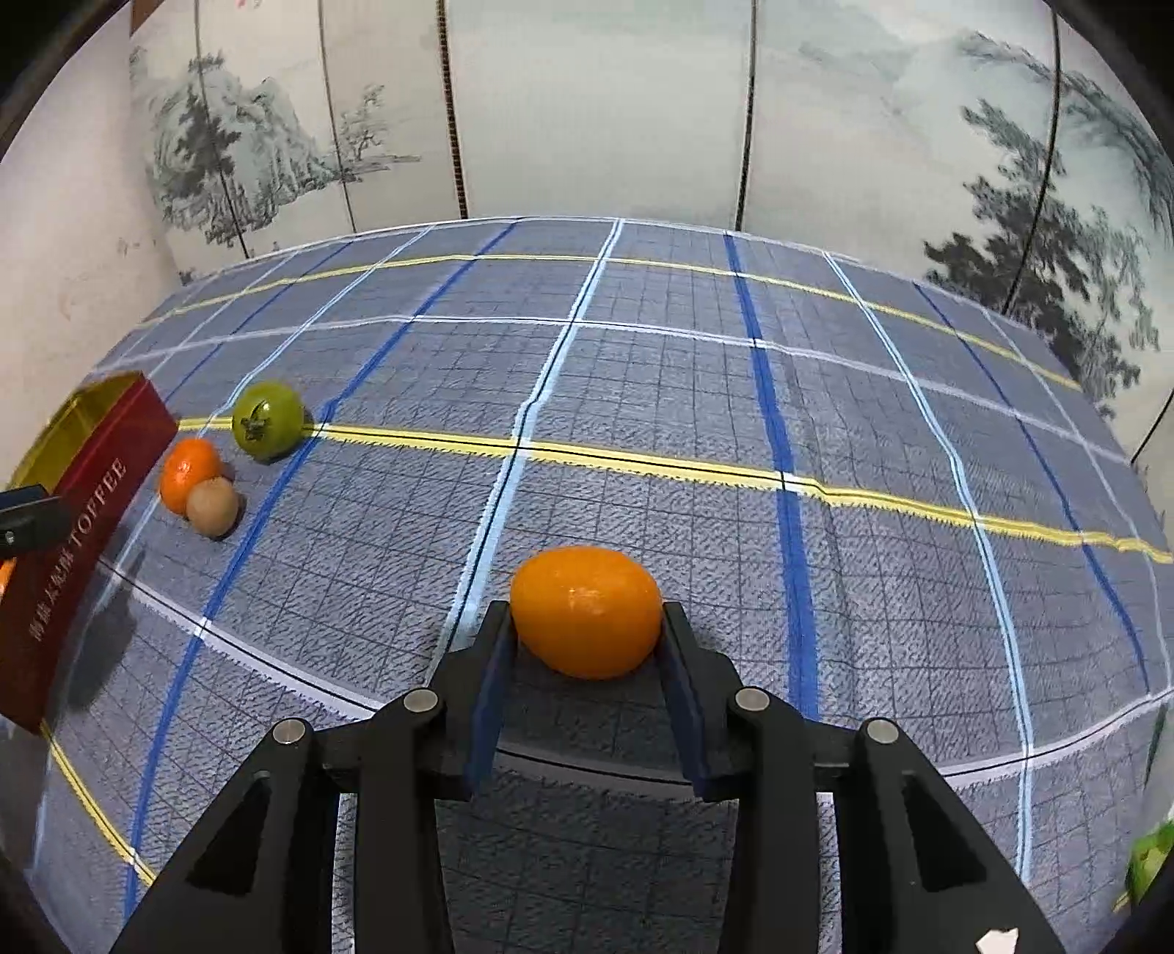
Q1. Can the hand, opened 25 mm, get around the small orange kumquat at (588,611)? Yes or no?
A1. no

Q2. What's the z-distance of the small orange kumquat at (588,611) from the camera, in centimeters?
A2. Close to 9.9 cm.

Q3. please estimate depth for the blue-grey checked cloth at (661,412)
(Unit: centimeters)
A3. It's roughly 19.0 cm from the lens.

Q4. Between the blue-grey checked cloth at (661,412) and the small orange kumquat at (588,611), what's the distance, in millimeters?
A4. It's about 115 mm.

